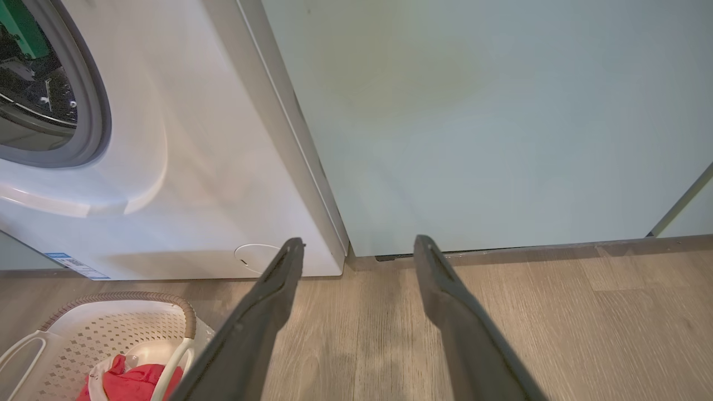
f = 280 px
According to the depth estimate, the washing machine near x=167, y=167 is 304 mm from the camera.
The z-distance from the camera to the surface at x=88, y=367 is 435 mm.
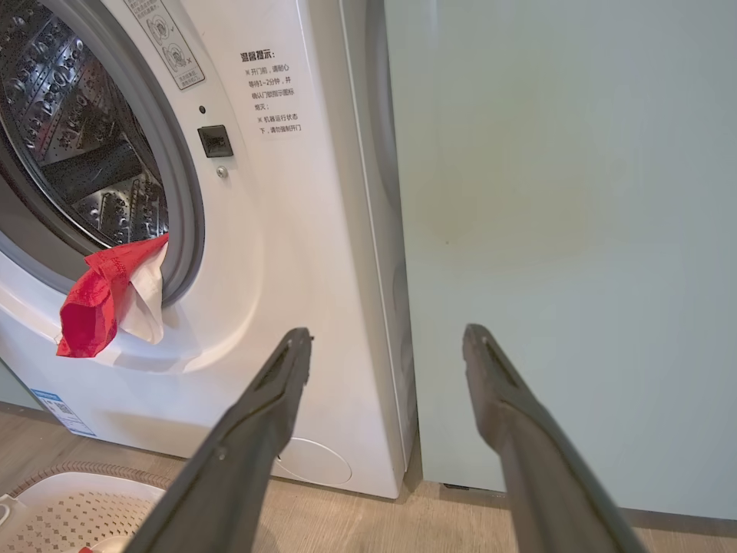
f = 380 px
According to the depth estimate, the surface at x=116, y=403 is 546 mm from the camera.
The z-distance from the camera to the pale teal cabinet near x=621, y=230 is 232 mm.
